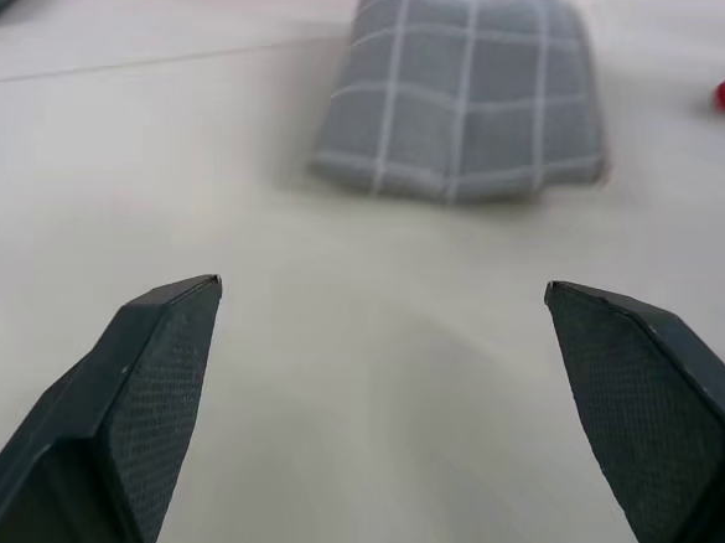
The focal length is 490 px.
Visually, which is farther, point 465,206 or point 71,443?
point 465,206

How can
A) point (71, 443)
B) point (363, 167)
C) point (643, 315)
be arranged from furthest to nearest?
point (363, 167) > point (643, 315) > point (71, 443)

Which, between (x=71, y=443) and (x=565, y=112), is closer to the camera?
(x=71, y=443)

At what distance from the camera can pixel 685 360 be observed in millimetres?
66

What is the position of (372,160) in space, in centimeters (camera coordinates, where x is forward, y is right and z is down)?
(18.8, 0.4, -4.3)

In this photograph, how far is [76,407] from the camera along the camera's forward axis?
5.7 cm

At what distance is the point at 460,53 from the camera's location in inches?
8.36

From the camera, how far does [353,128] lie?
7.70 inches

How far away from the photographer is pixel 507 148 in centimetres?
19.5

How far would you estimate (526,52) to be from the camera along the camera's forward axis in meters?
0.213

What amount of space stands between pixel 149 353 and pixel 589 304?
7.4 centimetres

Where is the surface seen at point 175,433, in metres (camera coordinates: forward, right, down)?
(0.075, -0.029, 0.025)

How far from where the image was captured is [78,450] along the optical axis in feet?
0.180

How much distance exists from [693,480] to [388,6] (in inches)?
8.67

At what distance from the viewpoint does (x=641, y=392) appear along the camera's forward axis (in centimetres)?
7.1

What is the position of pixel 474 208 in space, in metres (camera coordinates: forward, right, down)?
(0.189, 0.042, -0.024)

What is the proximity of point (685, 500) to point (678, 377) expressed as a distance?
1.5 centimetres

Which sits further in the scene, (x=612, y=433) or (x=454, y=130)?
(x=454, y=130)

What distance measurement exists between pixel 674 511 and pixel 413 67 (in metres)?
0.184

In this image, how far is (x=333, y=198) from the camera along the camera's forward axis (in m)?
0.188

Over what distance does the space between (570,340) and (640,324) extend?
0.93 inches

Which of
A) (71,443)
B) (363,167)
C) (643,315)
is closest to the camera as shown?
(71,443)

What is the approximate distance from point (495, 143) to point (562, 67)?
5.0 centimetres
